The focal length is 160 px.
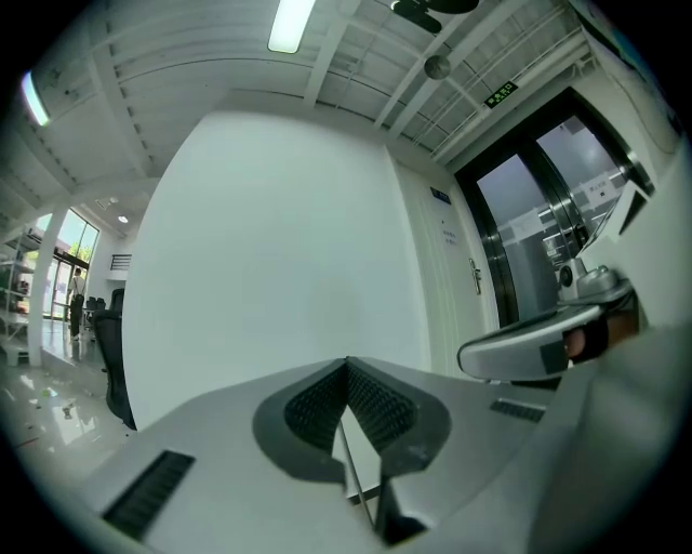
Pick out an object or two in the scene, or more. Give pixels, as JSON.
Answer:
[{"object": "thin grey rod", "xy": [355, 475]}]

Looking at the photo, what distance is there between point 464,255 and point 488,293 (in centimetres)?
51.1

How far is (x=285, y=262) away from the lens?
67.2 cm

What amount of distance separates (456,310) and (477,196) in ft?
5.379

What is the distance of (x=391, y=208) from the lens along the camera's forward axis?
1043 millimetres

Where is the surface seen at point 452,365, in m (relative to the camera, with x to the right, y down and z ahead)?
(0.770, 0.637, 0.983)

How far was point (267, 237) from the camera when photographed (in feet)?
2.182

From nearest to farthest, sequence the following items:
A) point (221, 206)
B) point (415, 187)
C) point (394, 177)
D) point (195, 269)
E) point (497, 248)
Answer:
point (195, 269)
point (221, 206)
point (394, 177)
point (415, 187)
point (497, 248)

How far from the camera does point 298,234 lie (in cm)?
73.0

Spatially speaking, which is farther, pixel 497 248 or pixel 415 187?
pixel 497 248

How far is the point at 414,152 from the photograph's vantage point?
1.543 metres

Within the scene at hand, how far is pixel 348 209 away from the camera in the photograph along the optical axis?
34.88 inches

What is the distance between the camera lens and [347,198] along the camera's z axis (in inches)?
35.70

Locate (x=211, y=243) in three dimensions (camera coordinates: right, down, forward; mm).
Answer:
(-565, -142, 559)

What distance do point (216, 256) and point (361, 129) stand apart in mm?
1637

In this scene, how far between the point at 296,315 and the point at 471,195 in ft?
8.072

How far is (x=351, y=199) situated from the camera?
0.916 meters

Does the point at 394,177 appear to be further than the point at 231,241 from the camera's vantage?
Yes
